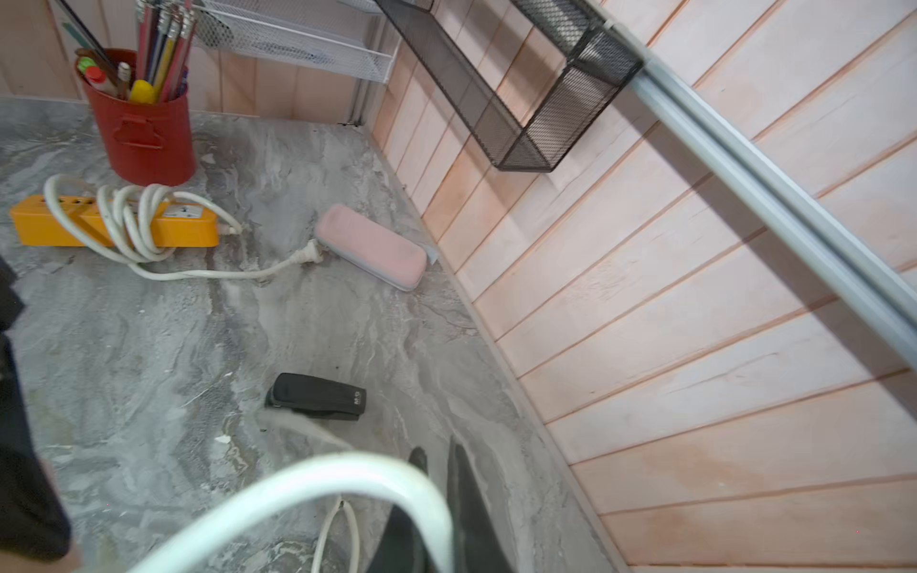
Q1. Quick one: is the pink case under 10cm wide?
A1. Yep

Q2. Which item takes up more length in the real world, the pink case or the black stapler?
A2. The pink case

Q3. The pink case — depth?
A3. Around 48.7cm

